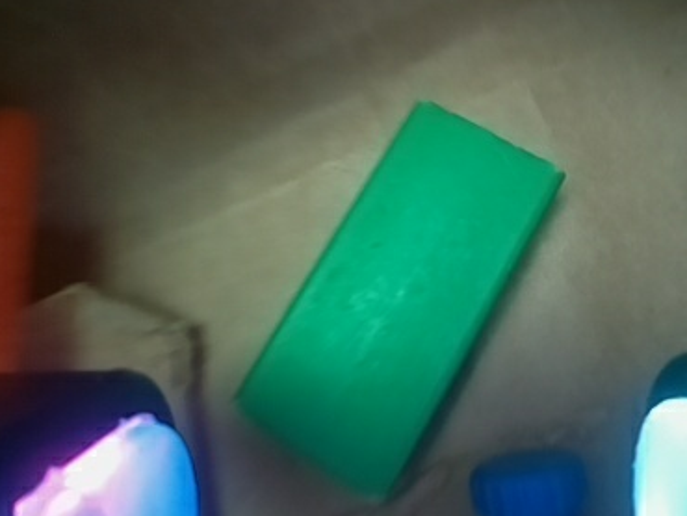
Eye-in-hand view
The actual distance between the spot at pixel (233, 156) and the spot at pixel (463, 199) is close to 4.8 cm.
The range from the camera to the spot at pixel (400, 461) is 10.2 cm.
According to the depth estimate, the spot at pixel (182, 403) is 12.1 cm from the camera.
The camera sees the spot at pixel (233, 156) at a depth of 12.5 cm.
